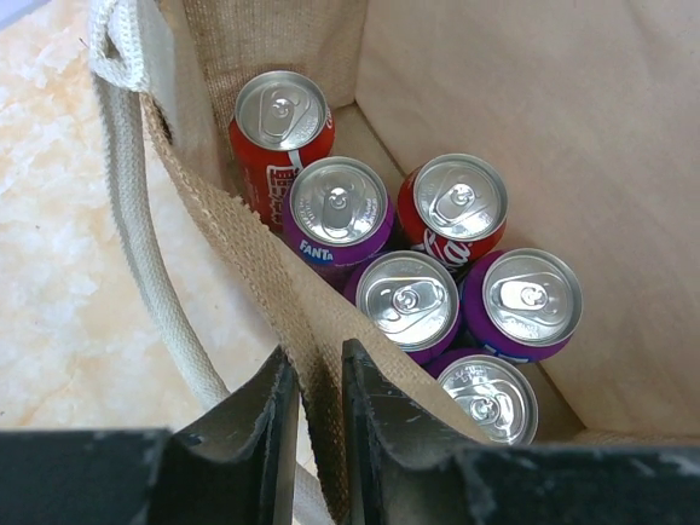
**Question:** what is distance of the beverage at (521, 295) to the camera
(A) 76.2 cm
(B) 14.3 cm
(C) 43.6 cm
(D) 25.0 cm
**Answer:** D

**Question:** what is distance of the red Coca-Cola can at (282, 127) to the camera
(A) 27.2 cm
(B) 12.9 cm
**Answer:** A

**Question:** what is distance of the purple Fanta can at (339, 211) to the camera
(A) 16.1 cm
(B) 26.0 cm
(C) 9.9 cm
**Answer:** B

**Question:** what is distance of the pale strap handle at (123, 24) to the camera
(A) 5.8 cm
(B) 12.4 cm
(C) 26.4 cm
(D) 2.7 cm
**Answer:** B

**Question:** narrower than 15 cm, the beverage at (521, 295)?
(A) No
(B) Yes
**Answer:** B

